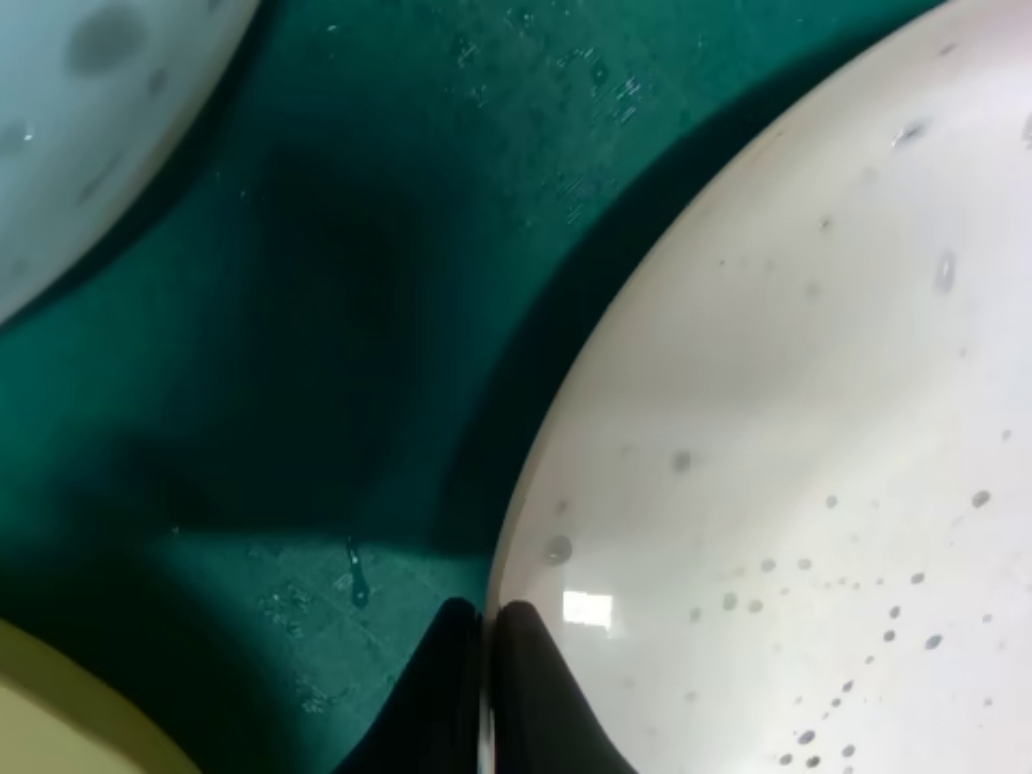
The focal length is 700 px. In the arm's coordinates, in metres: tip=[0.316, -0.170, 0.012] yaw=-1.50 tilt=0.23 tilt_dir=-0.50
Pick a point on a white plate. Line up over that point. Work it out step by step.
White plate: pixel (871, 433)
Going straight down, the gripper lands at: (470, 578)
Error right in the picture ~ 0.062 m
Error up in the picture ~ 0.024 m
Picture right, in the arm's axes = (cos(yaw), sin(yaw)) = (cos(-1.50), sin(-1.50)) = (0.071, -0.997)
Picture up, in the arm's axes = (-sin(yaw), cos(yaw)) = (0.997, 0.071)
Move = error right * picture right + error up * picture up = 0.062 * (0.071, -0.997) + 0.024 * (0.997, 0.071) = (0.028, -0.060) m
New position = tip + move = (0.316, -0.170) + (0.028, -0.060) = (0.344, -0.230) m
Distance to move = sqrt(0.028**2 + (-0.060)**2) = 0.066 m
Already lined up (within 0.02 m)? 0.066 >= 0.02, so no
